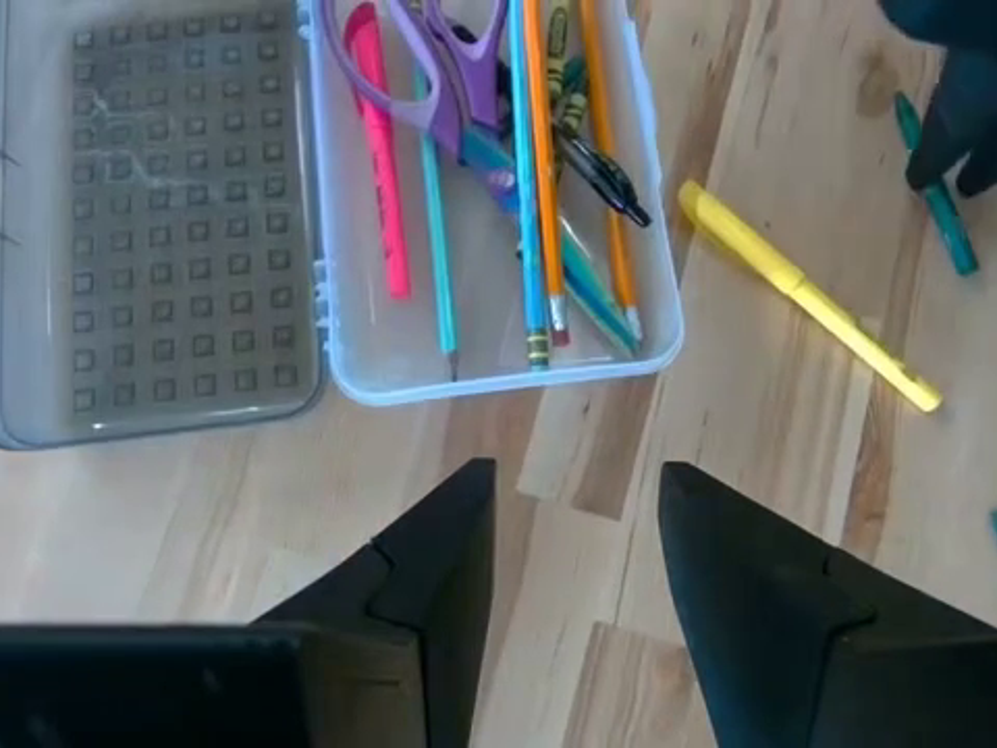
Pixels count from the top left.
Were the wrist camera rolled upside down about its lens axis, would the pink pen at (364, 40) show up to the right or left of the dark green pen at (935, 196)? right
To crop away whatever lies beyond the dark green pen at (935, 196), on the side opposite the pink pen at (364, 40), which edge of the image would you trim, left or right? right
